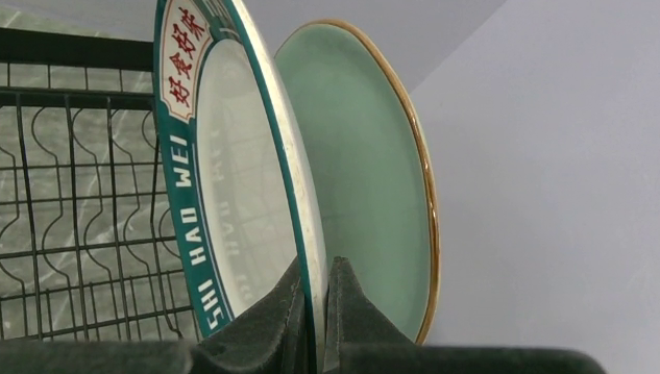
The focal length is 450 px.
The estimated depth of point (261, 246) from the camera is 22.2 centimetres.
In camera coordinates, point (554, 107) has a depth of 49.8 centimetres.
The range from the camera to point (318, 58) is 23.3 centimetres.
